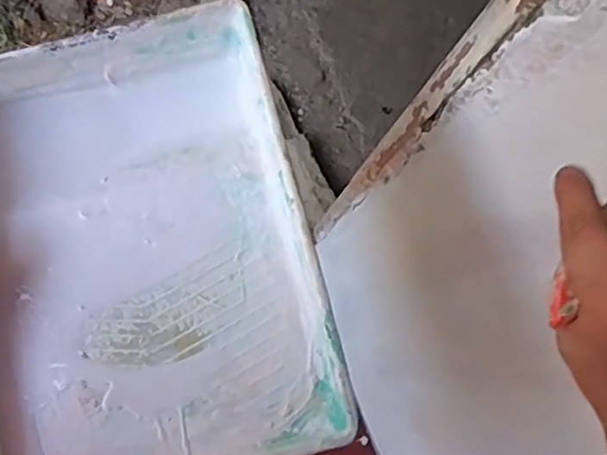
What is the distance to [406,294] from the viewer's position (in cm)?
90.0

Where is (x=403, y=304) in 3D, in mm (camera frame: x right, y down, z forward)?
(147, 118, 920)

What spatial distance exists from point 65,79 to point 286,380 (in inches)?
12.45

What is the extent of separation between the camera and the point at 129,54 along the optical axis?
490 mm

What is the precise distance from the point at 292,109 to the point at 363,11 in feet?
1.072

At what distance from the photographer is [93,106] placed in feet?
1.700

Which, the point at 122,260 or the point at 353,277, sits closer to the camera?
the point at 122,260

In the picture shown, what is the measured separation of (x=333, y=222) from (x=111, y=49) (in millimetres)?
653

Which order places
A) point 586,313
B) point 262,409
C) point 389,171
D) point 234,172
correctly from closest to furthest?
point 586,313 < point 262,409 < point 234,172 < point 389,171

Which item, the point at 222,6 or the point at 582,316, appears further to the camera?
the point at 222,6

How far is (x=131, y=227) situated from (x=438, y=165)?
376 millimetres

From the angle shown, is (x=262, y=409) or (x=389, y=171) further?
(x=389, y=171)

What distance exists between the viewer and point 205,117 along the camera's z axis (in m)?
0.529

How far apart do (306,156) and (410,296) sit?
0.451 metres

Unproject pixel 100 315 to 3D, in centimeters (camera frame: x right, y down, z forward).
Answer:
(-16.6, 7.2, 45.8)

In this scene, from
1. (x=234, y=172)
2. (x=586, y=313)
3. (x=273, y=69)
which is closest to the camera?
(x=586, y=313)

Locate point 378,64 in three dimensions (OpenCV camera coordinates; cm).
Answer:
(16.8, -38.1, 143.0)

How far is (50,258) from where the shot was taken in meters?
0.467

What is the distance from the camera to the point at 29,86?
48.7 cm

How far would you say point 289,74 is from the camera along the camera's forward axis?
1.330 meters

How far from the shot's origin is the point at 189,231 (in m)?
0.483

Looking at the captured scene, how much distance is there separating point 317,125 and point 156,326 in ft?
3.012

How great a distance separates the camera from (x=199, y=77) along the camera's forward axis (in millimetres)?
525
